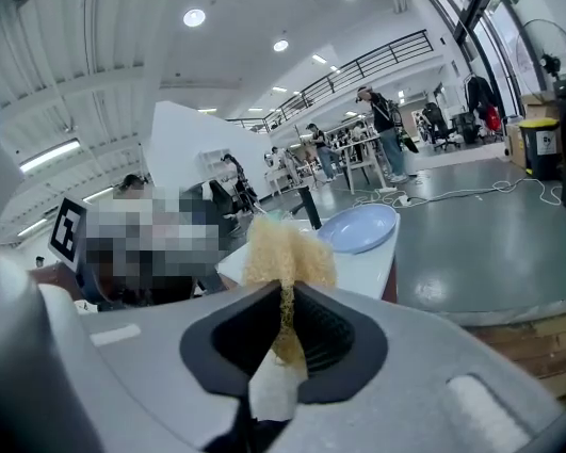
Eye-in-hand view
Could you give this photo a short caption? Gripper at work in a busy workshop
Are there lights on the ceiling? Yes, several
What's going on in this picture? A dark-jawed gripper holds a yellowish, spongy-looking item near a small table with a plate, while people stand around in a large white room with an upper railing.
If you measured straight from the pale blue plate seen at (x=357, y=228) to the yellow sponge seen at (x=281, y=251) with a ruler, what would you get, in centimeters? Reply in plain English. They're about 45.9 cm apart.
If I'm looking through this camera, how far away is the pale blue plate seen at (x=357, y=228), in centimeters? Reply in plain English. The camera is 50.3 cm from the pale blue plate seen at (x=357, y=228).
Which is the more faraway one, the yellow sponge seen at (x=281, y=251) or point (x=366, y=177)? Reply in plain English. The more distant is point (x=366, y=177).
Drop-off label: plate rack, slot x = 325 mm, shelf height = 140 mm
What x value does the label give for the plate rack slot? The label gives an x value of 325 mm.
